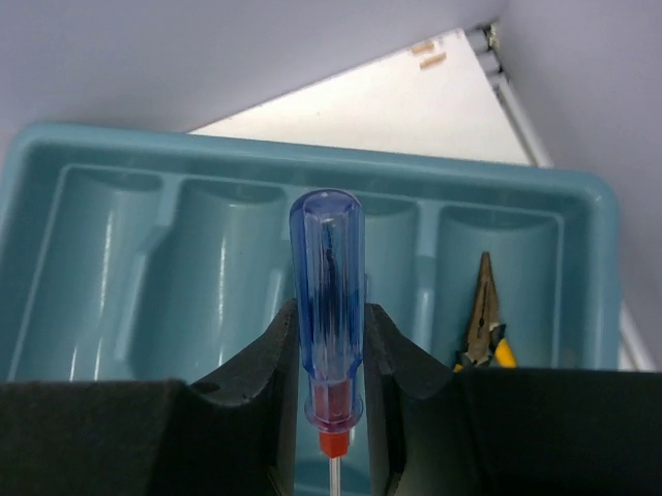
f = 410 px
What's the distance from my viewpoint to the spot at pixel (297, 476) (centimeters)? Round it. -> 34cm.
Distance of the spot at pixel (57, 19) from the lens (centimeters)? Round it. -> 28cm.
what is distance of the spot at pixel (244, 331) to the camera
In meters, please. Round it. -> 0.39m.
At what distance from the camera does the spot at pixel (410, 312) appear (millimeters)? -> 336mm.
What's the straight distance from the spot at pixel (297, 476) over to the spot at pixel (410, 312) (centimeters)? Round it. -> 17cm.
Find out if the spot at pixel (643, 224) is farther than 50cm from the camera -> No.
